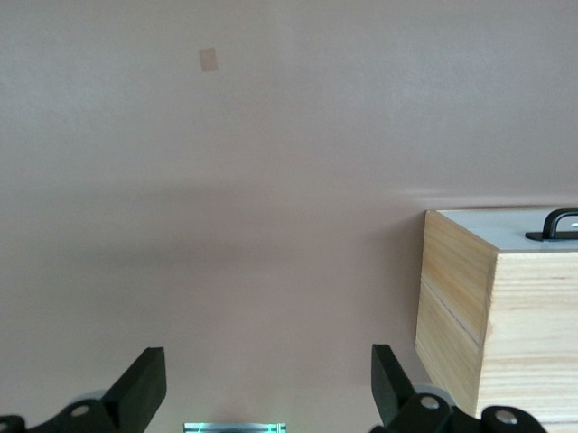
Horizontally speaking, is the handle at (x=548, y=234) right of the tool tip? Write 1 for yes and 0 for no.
1
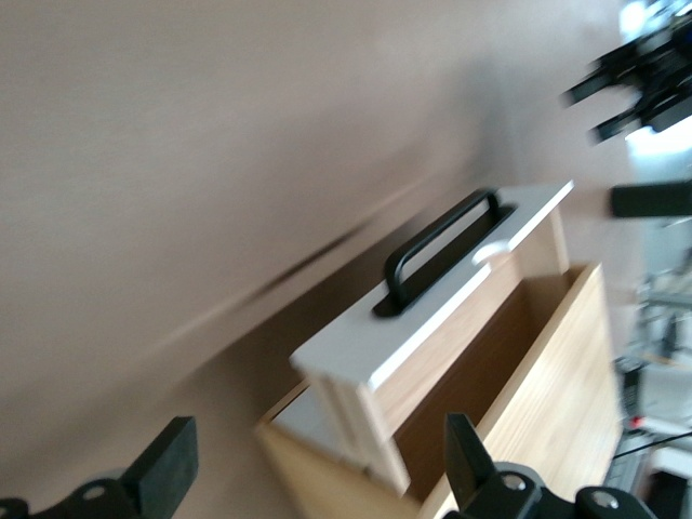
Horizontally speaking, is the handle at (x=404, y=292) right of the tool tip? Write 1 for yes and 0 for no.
1
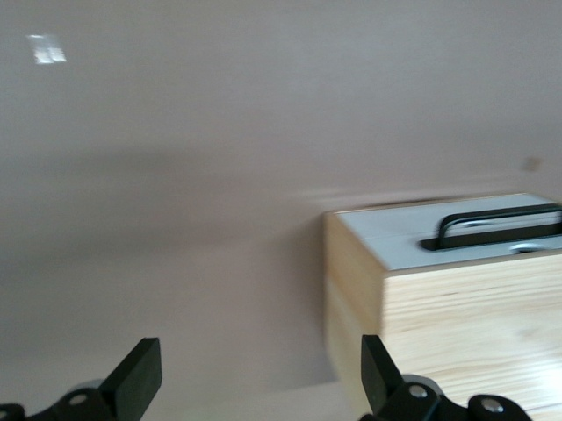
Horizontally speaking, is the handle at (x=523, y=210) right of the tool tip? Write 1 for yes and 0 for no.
1
